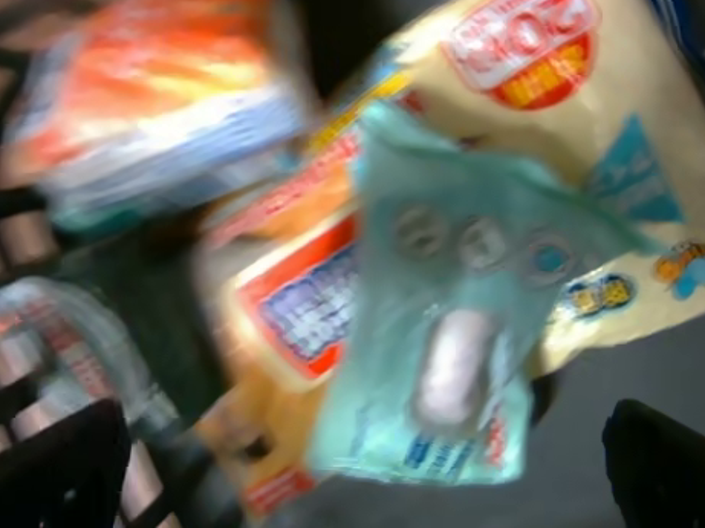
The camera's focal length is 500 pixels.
how far till the fingertips are even with the teal packet @ column 482, row 234
A: 4.8 cm
B: 3.2 cm
-> A
Using the camera on my hand, how far up or down is the teal packet @ column 482, row 234 from where I point, in cm?
-> 1.9 cm up
Is the teal packet @ column 482, row 234 sitting left or right of the fingertips?
A: left
B: right
-> B
